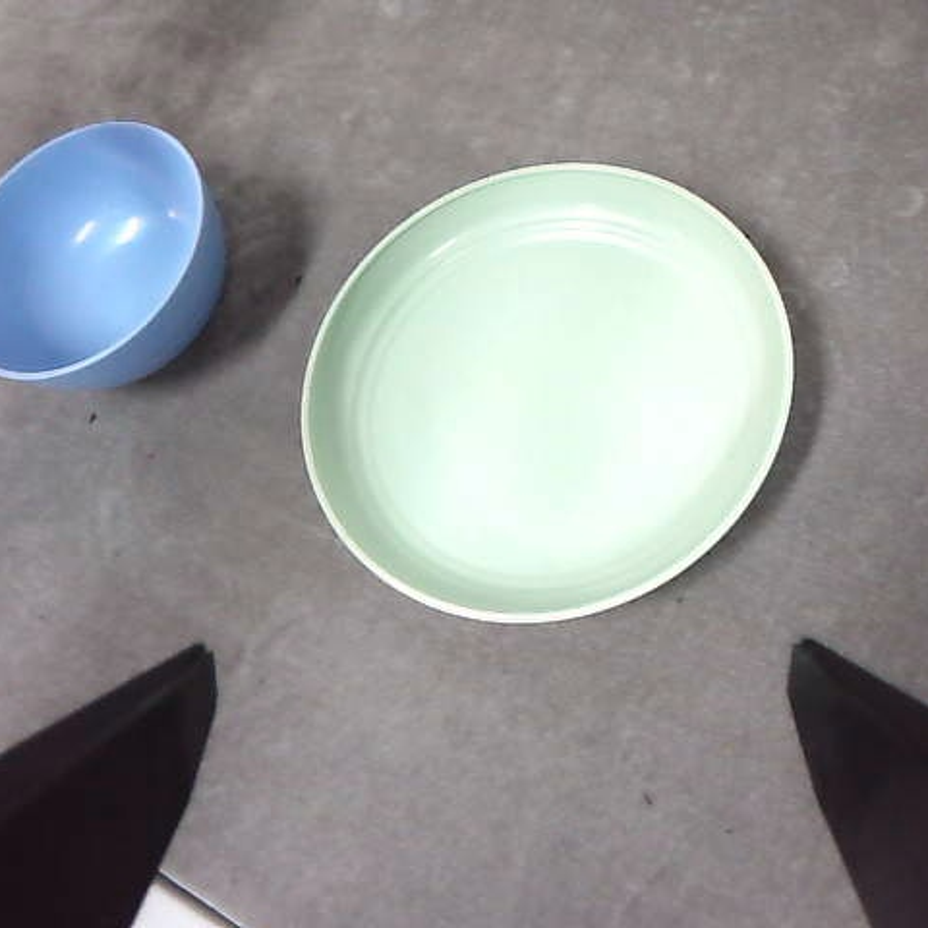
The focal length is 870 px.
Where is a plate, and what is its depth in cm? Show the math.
Position in the image: (546, 387)
Edge pixels: (302, 393), (791, 393)
Size in the image = 791 - 302 = 489 px
Physical size ≈ 20.0 cm
Distance from the camera = focal length × physical size / size in the image = 870 × 20.0 / 489 = 35.6 cm
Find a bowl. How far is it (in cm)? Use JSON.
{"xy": [84, 254], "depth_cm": 45.3}
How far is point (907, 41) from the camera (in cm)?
39.0
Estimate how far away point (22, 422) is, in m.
0.444
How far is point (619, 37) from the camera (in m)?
0.433
